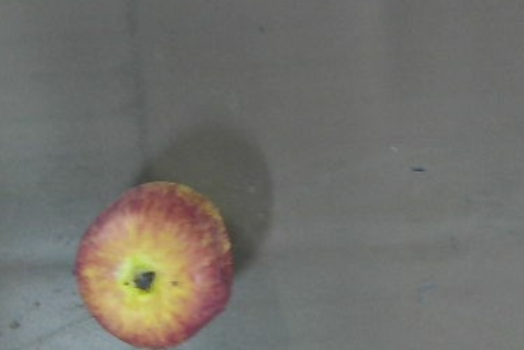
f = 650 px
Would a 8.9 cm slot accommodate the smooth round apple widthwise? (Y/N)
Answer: Y
